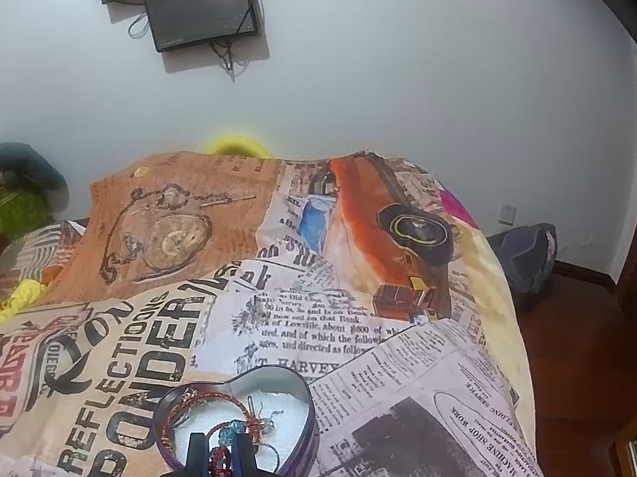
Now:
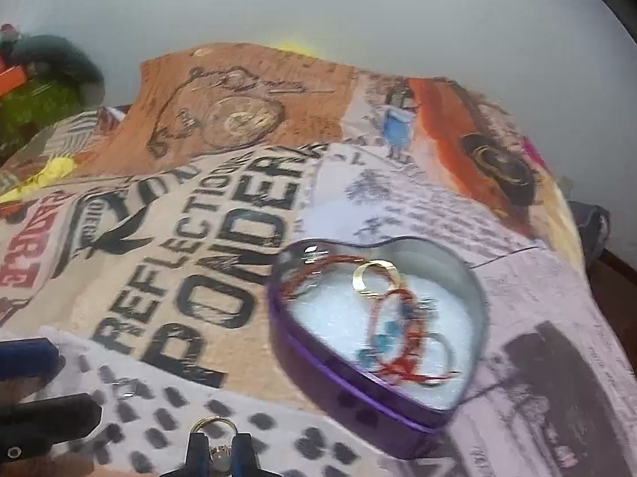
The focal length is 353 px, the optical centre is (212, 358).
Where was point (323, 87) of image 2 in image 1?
[246, 194]
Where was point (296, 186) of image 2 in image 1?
[194, 326]
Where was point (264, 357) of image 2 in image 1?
[162, 466]
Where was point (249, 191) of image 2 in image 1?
[159, 334]
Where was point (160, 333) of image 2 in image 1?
[98, 457]
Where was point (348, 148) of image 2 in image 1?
[258, 262]
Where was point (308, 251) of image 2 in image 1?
[185, 392]
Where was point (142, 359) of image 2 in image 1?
[88, 476]
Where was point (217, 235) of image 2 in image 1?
[136, 374]
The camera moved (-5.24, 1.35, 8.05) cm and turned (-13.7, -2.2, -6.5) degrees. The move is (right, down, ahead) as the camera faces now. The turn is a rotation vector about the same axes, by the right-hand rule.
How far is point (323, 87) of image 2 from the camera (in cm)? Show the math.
In image 1: (246, 194)
Lens distortion: too large to triangulate
Depth: about 41.1 cm
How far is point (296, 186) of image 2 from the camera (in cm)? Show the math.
In image 1: (194, 326)
Lens distortion: too large to triangulate
Depth: about 20.8 cm
